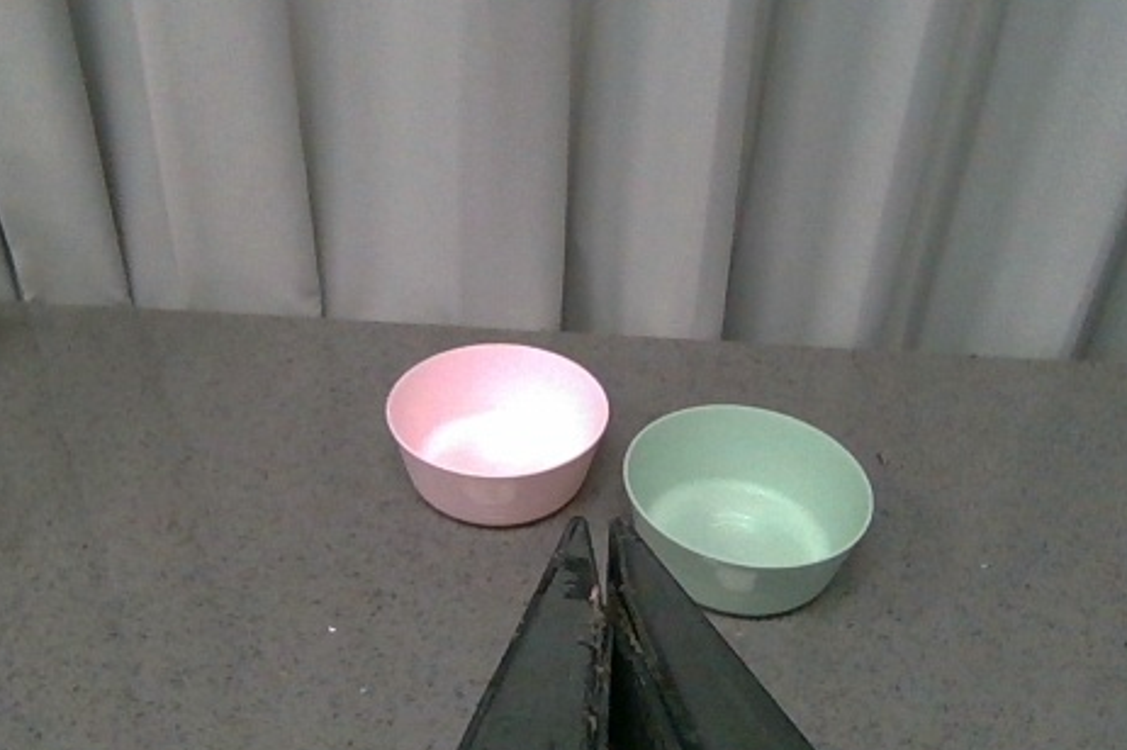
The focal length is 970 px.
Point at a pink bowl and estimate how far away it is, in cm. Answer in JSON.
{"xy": [495, 422], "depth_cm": 57.5}
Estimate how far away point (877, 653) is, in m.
0.433
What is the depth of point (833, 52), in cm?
59.6
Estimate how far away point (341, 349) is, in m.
0.659
